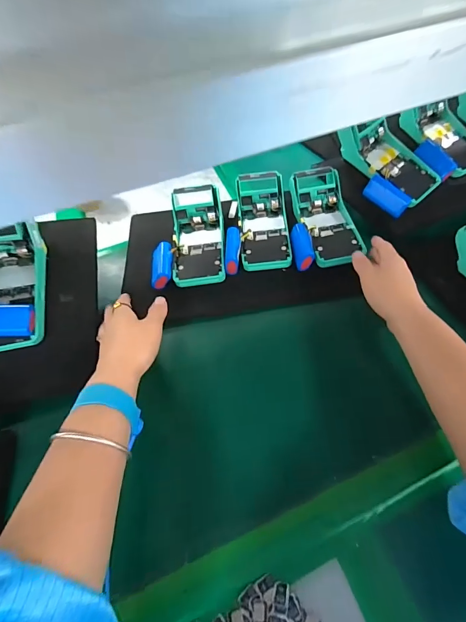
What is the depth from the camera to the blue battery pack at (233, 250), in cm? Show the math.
Edges: (233, 226), (231, 275)
Actual span across the line of sight ≈ 7.2 cm
Span in pixels = √((233 - 231)² + (275 - 226)²) = 49 px
Focal length ≈ 350 px
Distance = focal length · actual span / span in pixels = 350 · 7.2 / 49 = 51.4 cm
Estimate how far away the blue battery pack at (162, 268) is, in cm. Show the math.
Edges: (163, 241), (160, 290)
Actual span across the line of sight ≈ 7.2 cm
Span in pixels = √((163 - 160)² + (290 - 241)²) = 49 px
Distance = focal length · actual span / span in pixels = 350 · 7.2 / 49 = 51.4 cm
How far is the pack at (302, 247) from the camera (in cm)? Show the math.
Edges: (298, 223), (306, 270)
Actual span across the line of sight ≈ 7.1 cm
Span in pixels = √((306 - 298)² + (270 - 223)²) = 48 px
Distance = focal length · actual span / span in pixels = 350 · 7.1 / 48 = 51.8 cm
